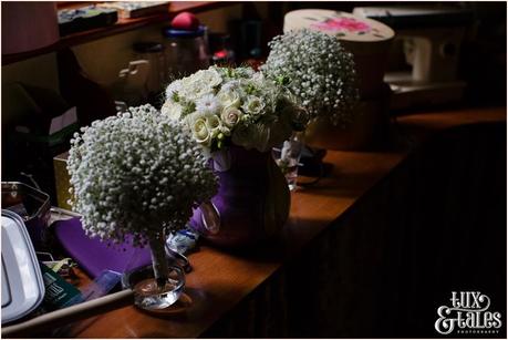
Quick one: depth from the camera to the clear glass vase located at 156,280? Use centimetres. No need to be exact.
176 centimetres
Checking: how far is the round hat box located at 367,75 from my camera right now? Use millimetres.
2344 millimetres
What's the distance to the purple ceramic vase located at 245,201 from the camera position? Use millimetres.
1855 millimetres
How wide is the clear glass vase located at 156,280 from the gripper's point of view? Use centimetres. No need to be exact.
10 centimetres
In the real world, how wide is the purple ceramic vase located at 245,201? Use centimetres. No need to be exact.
18 centimetres
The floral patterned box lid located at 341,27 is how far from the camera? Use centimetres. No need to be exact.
235 centimetres
